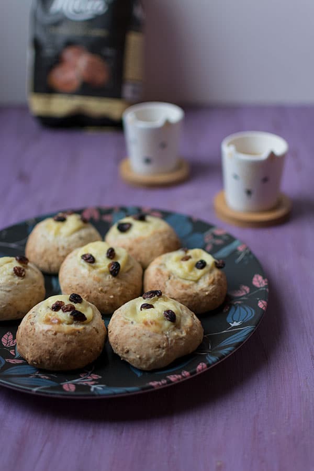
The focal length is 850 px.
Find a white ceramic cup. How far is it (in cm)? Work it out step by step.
Position in the image: (253, 169)
Edge pixels: (248, 210), (257, 132)
Apparent span = √((257 - 248)² + (210 - 132)²) = 79 px
Actual span ≈ 8.3 cm
Depth = focal length × actual span / apparent span = 850 × 8.3 / 79 = 89.3 cm
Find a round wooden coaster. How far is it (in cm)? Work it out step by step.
Position in the image: (253, 216)
Edge pixels: (215, 212), (289, 214)
Apparent span = √((289 - 215)² + (214 - 212)²) = 74 px
Actual span ≈ 7.8 cm
Depth = focal length × actual span / apparent span = 850 × 7.8 / 74 = 89.6 cm
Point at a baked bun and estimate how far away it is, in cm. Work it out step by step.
Position in the image: (154, 331)
Edge pixels: (109, 333), (202, 328)
Apparent span = √((202 - 109)² + (333 - 328)²) = 93 px
Actual span ≈ 7.3 cm
Depth = focal length × actual span / apparent span = 850 × 7.3 / 93 = 66.7 cm
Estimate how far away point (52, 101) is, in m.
1.137
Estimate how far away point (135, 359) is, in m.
0.652
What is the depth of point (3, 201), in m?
0.976
